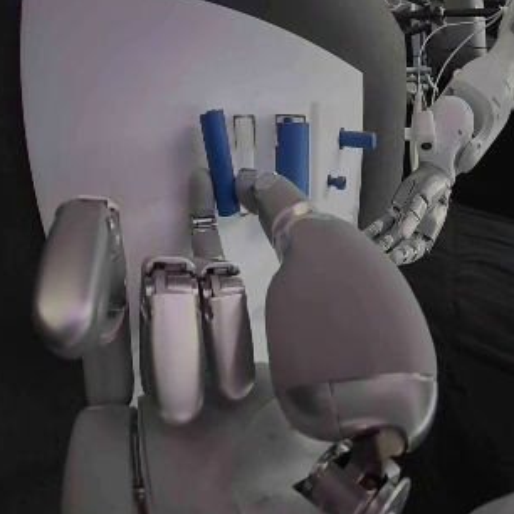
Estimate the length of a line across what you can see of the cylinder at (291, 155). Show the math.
Actual size ~ 2.4 cm
Opposite edges: (276, 155), (308, 155)
Apparent size = 308 - 276 = 32 px
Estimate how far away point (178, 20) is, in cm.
10.8
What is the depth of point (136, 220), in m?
0.117
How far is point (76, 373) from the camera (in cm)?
10.3
